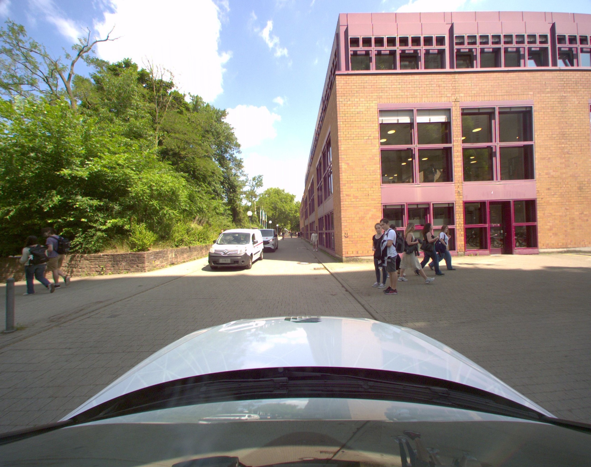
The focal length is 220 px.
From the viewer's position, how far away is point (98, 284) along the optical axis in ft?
23.4

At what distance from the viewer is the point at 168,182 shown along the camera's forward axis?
1006cm

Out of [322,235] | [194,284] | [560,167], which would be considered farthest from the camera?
[322,235]

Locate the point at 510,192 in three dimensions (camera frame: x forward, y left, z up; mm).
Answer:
(11046, -10531, 1961)

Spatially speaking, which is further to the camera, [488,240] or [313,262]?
[488,240]

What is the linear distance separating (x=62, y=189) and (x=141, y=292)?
257 inches

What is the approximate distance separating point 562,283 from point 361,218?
263 inches

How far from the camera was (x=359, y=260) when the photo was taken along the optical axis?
10.8 m

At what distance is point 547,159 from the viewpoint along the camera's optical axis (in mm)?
11103

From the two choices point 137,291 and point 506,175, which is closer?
point 137,291

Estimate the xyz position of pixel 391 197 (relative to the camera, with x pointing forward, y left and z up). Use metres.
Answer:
(10.88, -4.54, 1.68)

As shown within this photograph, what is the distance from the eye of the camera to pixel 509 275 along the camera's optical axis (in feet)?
21.4

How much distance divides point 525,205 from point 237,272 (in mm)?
14866

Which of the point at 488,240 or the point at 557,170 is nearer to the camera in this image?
the point at 557,170

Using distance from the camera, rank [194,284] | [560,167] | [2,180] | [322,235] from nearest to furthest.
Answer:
[194,284] < [2,180] < [560,167] < [322,235]

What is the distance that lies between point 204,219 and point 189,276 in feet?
54.6

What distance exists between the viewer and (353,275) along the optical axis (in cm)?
771

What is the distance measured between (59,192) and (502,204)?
19.9 meters

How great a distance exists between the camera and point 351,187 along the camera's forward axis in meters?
10.8

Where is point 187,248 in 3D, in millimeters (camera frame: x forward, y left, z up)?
(12496, 6350, -887)

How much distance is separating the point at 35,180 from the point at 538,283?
16.9 m

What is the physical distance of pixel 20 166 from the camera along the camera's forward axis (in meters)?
8.14

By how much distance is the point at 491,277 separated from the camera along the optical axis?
20.9ft
